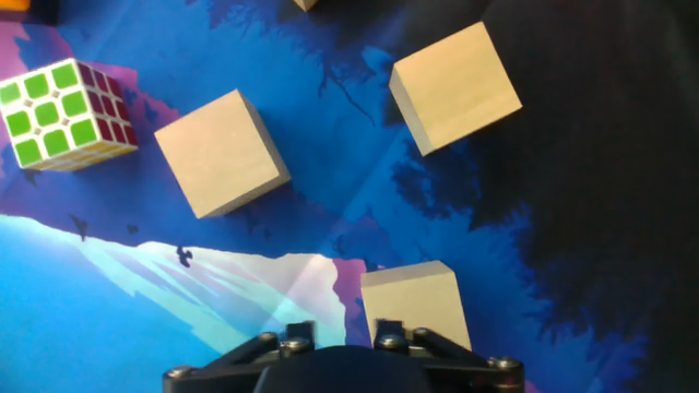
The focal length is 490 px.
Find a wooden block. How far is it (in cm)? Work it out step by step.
Pixel: (411, 295)
Edges: (367, 319), (461, 303)
Size in the image = sqrt((461 - 367)^2 + (319 - 303)^2) = 95 px
Physical size ≈ 5.7 cm
Depth = focal length * physical size / size in the image = 490 * 5.7 / 95 = 29.4 cm
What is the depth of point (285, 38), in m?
0.360
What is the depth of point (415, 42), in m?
0.360
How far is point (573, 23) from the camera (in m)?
0.359
